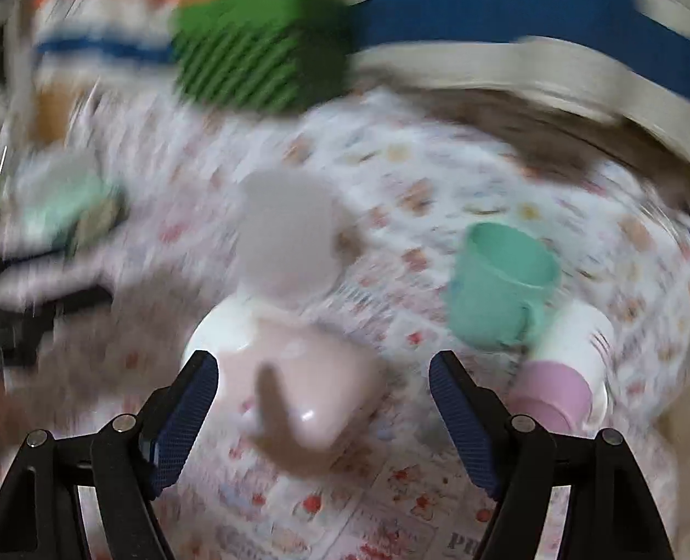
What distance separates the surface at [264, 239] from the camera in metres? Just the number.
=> 0.284
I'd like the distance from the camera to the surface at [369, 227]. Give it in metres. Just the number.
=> 0.349
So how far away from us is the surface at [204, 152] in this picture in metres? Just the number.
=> 0.388
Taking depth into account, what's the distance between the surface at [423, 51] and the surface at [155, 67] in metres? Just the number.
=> 0.393
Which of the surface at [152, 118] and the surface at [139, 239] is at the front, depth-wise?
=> surface at [139, 239]
